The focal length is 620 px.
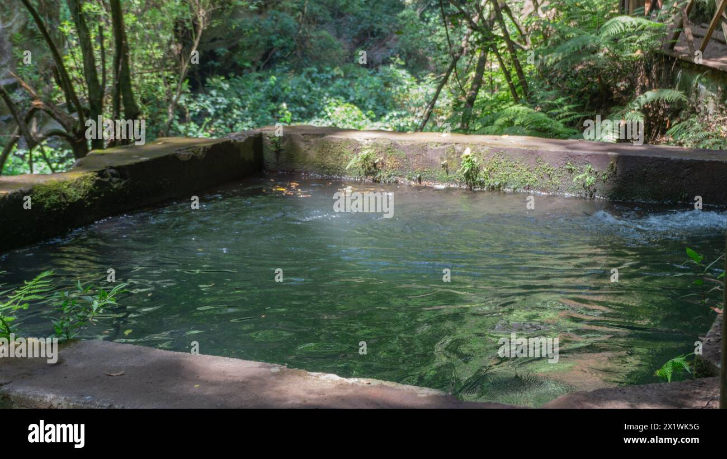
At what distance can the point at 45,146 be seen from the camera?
1302 centimetres

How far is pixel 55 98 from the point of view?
39.8ft

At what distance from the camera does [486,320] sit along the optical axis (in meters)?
4.38

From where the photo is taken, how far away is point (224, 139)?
29.8 ft

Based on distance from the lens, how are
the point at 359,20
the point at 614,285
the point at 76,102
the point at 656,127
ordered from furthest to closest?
the point at 359,20
the point at 656,127
the point at 76,102
the point at 614,285

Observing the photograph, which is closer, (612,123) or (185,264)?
(185,264)

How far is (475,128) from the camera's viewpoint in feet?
37.7

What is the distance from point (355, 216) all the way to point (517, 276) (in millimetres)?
2568

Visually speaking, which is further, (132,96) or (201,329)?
(132,96)

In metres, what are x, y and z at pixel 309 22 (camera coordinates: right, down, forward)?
(-1.63, -6.26, 18.81)

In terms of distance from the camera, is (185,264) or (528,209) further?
(528,209)

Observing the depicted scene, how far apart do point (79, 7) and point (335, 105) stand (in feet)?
23.3

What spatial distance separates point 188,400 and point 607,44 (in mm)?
9893

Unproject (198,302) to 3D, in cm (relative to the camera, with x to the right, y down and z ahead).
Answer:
(-126, 56, 478)

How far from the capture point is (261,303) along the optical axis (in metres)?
4.73

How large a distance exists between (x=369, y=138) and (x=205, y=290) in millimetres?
4758

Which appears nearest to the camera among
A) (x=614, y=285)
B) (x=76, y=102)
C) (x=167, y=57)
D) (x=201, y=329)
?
(x=201, y=329)

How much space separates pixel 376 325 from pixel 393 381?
2.84ft

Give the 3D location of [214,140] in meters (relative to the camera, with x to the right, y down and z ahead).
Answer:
(-2.15, -1.28, 9.00)

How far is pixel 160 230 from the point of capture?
22.0ft

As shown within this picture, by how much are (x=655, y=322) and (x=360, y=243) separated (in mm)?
2908

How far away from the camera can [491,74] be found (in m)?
14.4

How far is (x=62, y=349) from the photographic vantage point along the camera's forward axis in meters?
3.18
